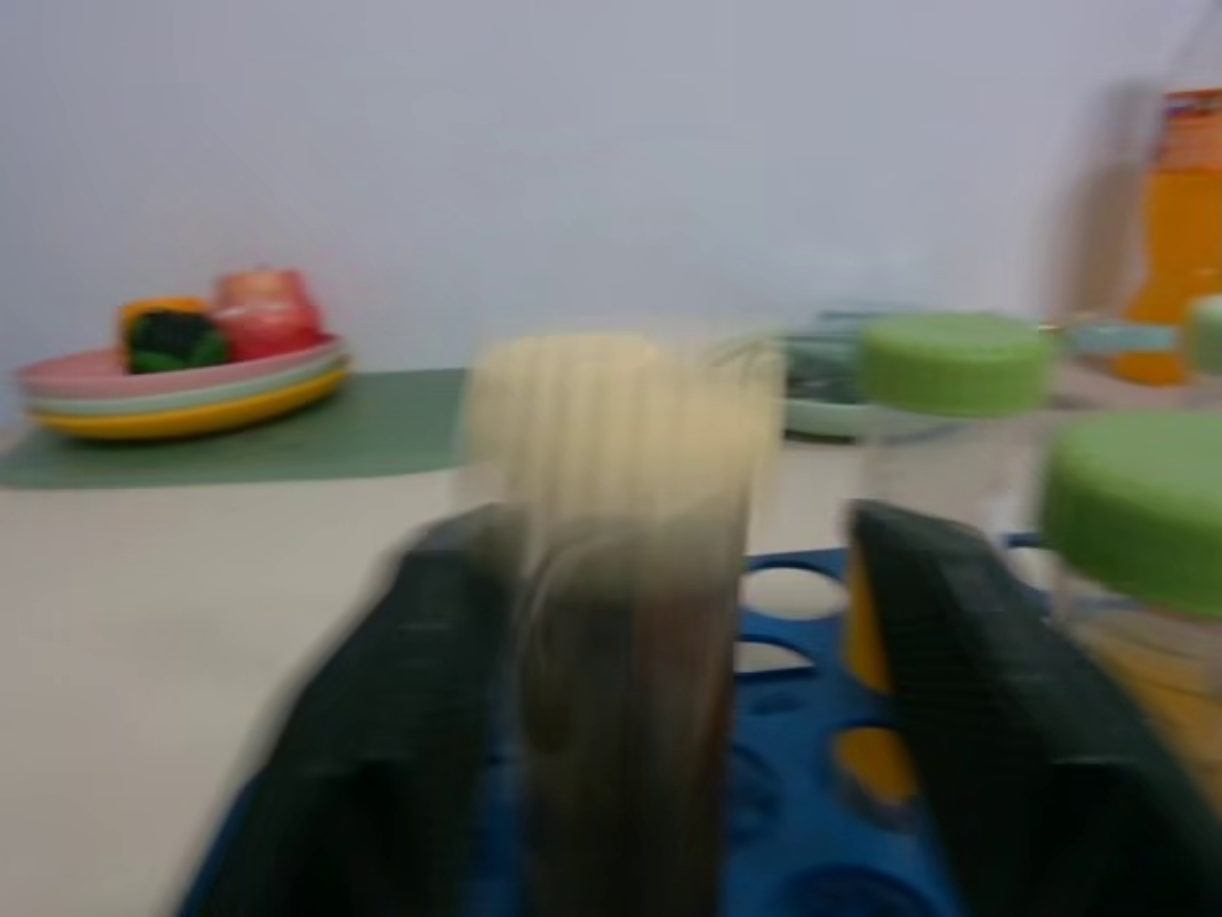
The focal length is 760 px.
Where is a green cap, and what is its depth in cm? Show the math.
Location: (951, 363)
Edges: (861, 360), (1046, 368)
Size in the image = sqrt((1046 - 861)^2 + (368 - 360)^2) = 185 px
Real size ≈ 3.1 cm
Depth = focal length * real size / size in the image = 760 * 3.1 / 185 = 12.7 cm
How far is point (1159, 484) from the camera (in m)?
0.092
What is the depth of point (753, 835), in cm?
11.5
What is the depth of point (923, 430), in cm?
13.5
